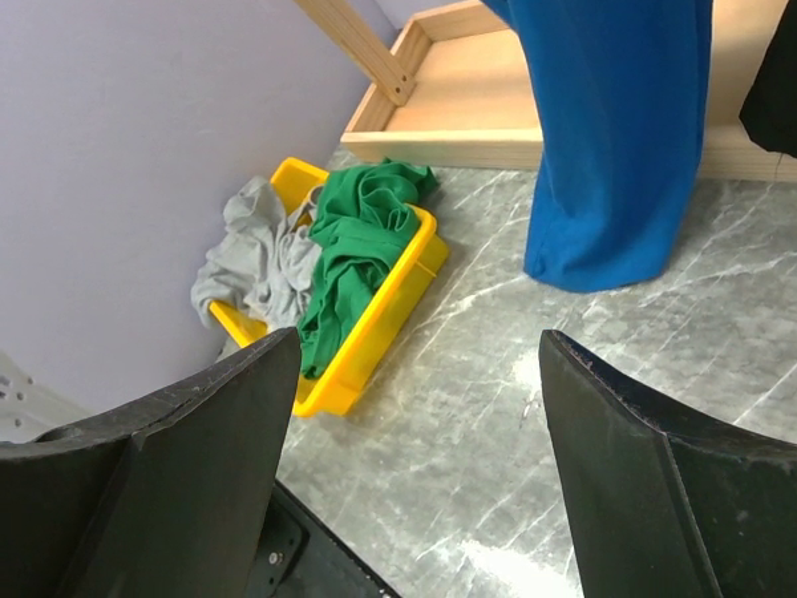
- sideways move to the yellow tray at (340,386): 9.4 centimeters to the left
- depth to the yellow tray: 54.3 centimeters
